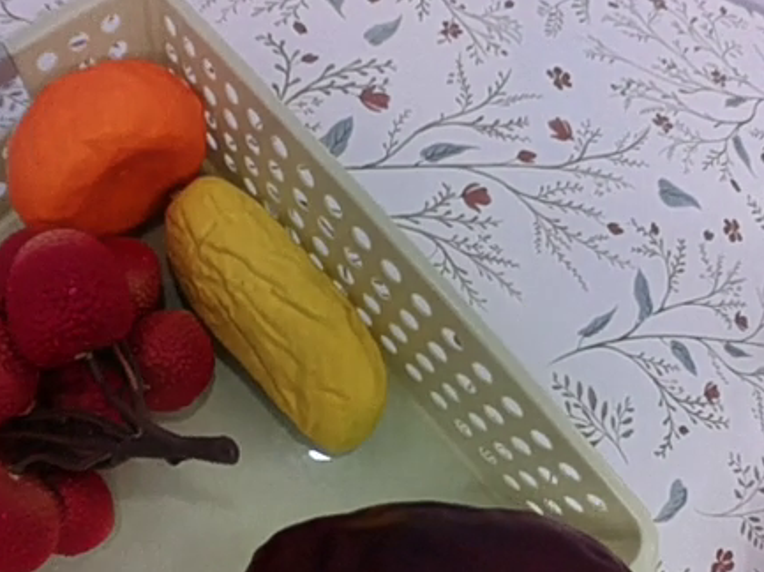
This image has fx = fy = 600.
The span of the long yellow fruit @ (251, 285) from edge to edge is 4.5 cm.
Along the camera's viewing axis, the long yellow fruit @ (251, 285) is 20.5 cm out.
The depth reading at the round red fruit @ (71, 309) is 14.2 cm.
